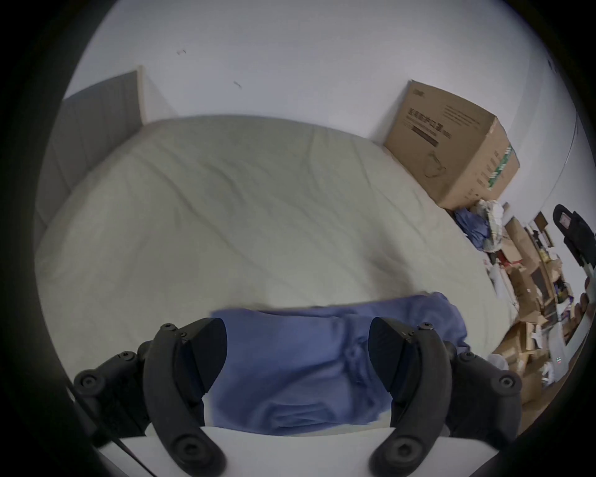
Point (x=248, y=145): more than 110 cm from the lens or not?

No

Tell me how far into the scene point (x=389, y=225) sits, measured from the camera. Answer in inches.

Its depth is about 15.8 in.

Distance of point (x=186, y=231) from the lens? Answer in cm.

The depth is 27.1 cm.

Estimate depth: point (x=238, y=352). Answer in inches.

Approximately 7.0 in.

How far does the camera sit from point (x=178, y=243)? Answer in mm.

Estimated at 253 mm.

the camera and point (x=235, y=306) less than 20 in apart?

Yes

